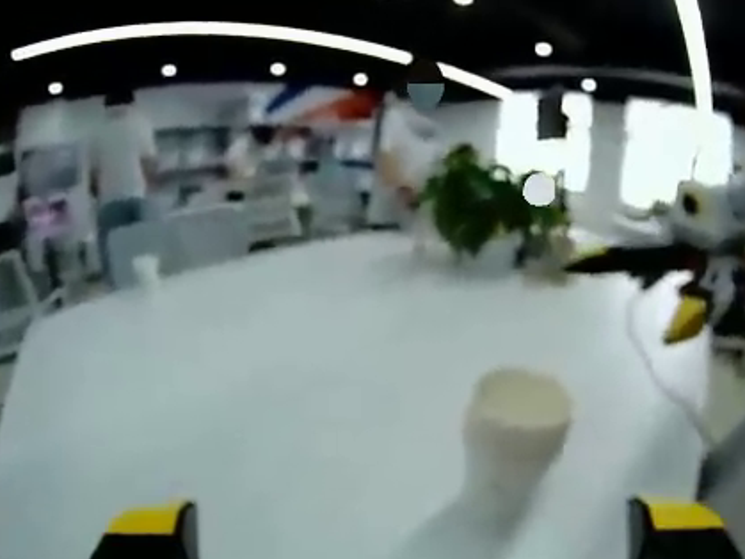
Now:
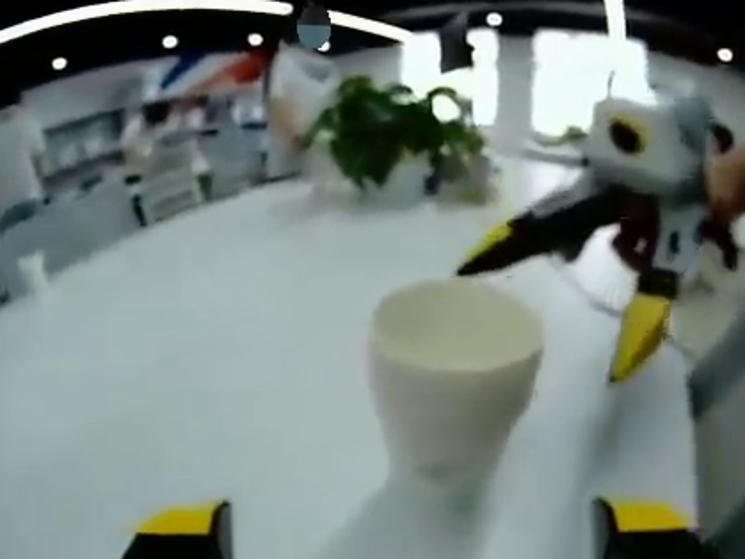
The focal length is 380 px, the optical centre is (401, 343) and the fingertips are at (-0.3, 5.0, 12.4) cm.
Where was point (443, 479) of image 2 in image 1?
[497, 500]
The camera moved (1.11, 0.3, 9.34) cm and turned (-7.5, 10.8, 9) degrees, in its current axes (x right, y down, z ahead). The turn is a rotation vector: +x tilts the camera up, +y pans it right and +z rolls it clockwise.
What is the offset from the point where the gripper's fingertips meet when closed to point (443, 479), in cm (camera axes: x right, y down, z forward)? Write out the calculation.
In image 1: (497, 500)
Lens distortion: too large to triangulate
Depth ≈ 17.8 cm
Right of the camera ≈ 2.1 cm
Down from the camera ≈ 6.7 cm
From the fingertips = (right, down, depth) - fingertips = (2.1, 6.7, 17.8) - (-0.3, 5.0, 12.4) = (2.4, 1.7, 5.4) cm
Between the fingers? no
